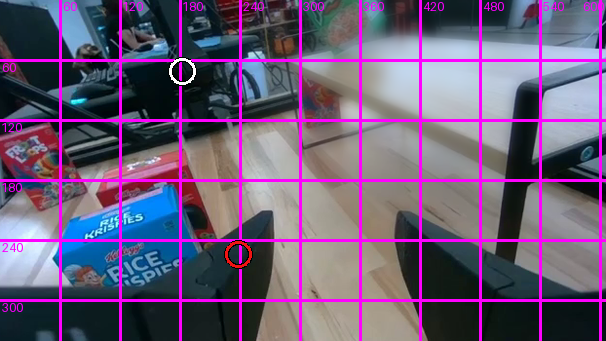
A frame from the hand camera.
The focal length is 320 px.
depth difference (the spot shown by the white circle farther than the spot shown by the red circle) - 23.5 inches.
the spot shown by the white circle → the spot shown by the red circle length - 26.9 inches.
